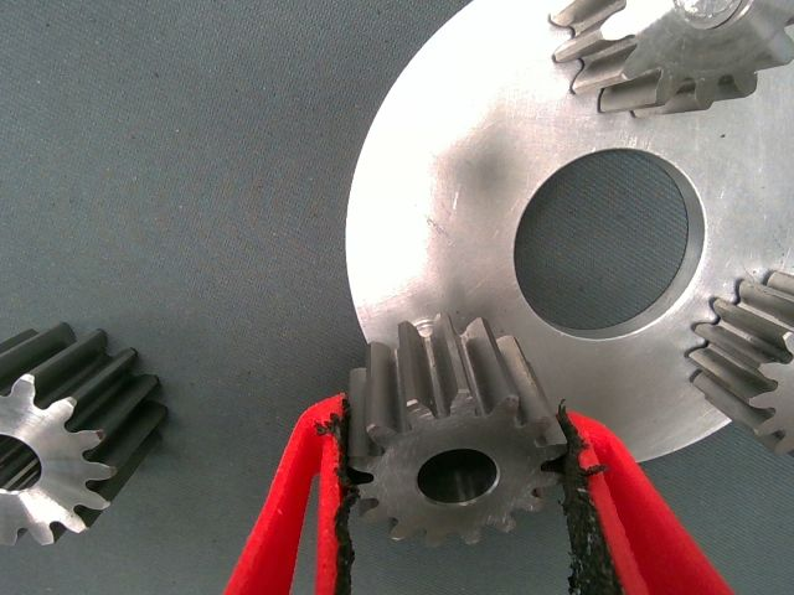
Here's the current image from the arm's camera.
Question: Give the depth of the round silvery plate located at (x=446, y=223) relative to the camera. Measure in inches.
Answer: 4.9 in

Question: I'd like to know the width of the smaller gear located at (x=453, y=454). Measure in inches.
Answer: 1.5 in

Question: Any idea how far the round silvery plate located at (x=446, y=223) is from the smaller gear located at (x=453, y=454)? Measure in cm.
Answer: 5.9 cm

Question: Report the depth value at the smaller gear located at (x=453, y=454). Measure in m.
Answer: 0.094 m

